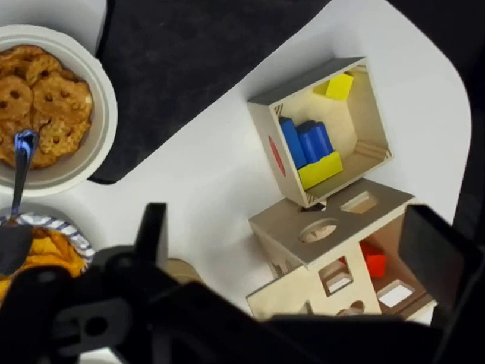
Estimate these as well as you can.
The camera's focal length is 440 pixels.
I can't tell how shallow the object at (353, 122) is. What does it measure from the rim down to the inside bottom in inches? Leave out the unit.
2.3
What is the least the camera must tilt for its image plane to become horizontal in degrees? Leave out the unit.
27
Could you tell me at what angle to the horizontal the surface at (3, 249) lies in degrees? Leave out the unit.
14
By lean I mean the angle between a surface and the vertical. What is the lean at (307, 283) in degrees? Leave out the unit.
88
